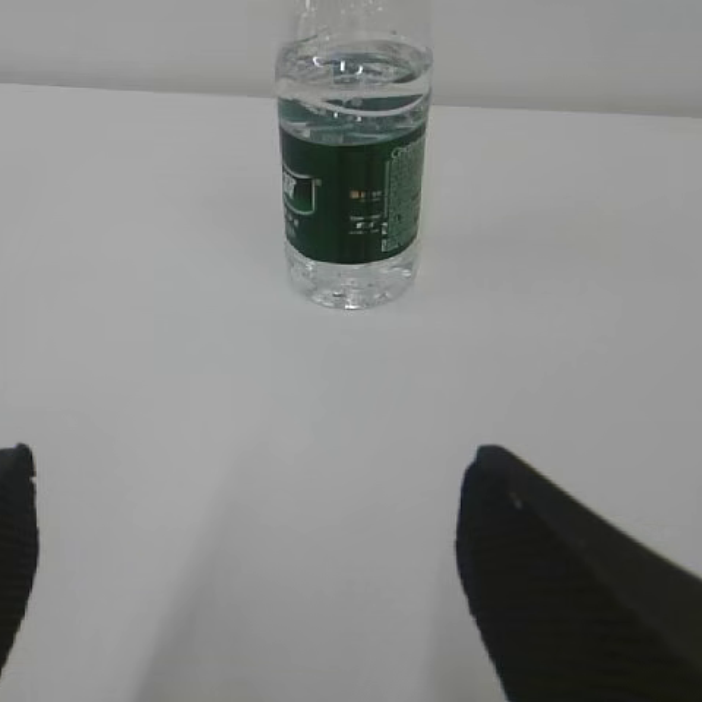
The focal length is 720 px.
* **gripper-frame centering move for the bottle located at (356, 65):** 4.4 centimetres right, then 5.1 centimetres up
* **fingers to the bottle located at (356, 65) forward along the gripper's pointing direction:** 17.4 centimetres
